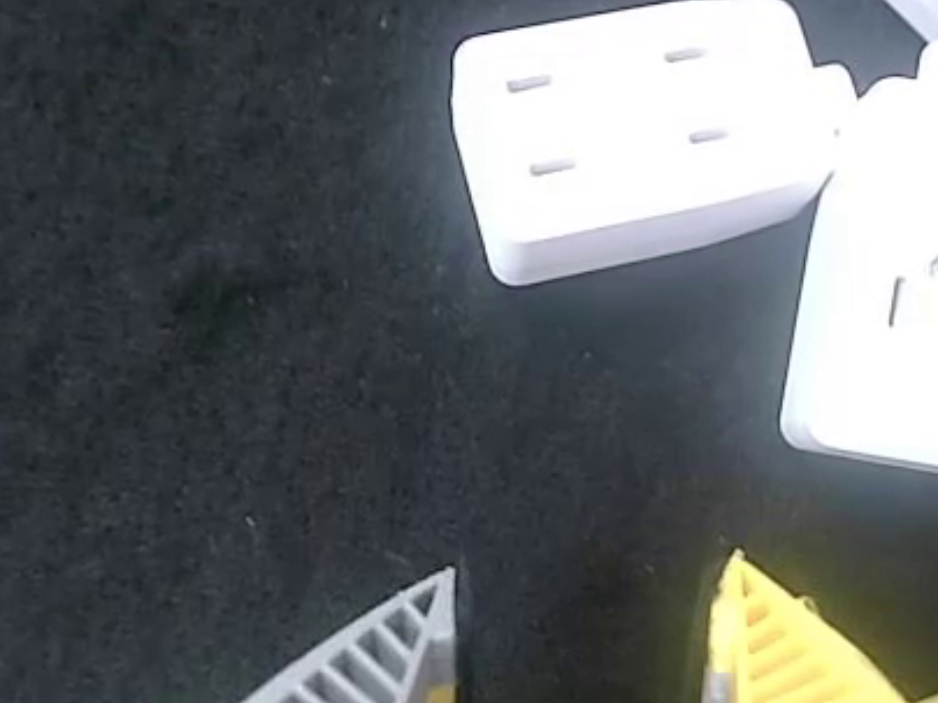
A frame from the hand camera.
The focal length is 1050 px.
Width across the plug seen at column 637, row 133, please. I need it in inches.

1.3

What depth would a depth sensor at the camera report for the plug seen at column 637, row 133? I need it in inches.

5.4

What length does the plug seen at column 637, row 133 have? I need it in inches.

2.1

